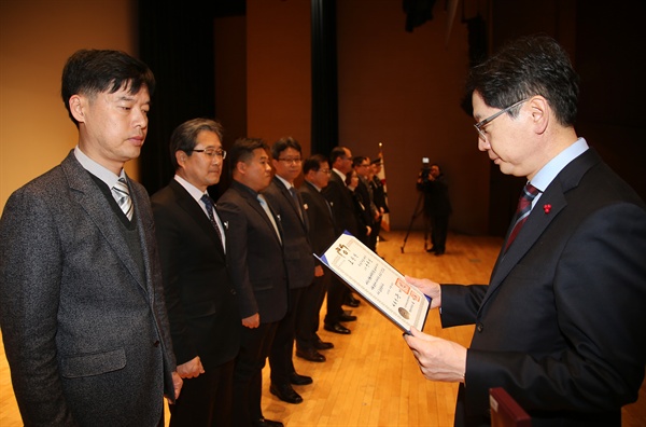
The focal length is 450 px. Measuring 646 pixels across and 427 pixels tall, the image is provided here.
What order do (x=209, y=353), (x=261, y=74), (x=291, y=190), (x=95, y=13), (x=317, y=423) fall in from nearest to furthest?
1. (x=209, y=353)
2. (x=317, y=423)
3. (x=291, y=190)
4. (x=95, y=13)
5. (x=261, y=74)

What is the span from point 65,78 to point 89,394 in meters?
0.91

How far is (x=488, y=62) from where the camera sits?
3.84 feet

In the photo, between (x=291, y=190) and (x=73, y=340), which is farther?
(x=291, y=190)

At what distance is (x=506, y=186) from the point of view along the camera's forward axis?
33.7 feet

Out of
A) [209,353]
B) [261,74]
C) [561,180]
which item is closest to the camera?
[561,180]

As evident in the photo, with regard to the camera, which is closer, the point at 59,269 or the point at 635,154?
the point at 59,269

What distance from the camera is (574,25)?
6359 mm

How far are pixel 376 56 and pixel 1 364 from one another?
10264mm

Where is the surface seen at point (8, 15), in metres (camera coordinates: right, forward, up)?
(-2.92, 4.14, 1.83)

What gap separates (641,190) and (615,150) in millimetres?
681

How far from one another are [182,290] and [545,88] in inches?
60.9

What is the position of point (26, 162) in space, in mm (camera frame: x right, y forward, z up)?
(-2943, 4441, 507)

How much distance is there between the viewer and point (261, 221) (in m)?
2.60

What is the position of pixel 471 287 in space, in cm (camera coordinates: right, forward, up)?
(51, 155, -25)

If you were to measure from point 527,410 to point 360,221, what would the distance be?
4.23 meters

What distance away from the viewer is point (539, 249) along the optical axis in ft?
3.39

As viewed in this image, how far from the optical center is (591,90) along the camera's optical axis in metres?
6.12

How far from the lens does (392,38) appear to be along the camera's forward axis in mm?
11297

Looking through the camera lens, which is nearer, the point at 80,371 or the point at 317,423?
the point at 80,371

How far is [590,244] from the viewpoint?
0.92m

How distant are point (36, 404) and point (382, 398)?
2417 millimetres

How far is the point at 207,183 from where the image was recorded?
6.96ft
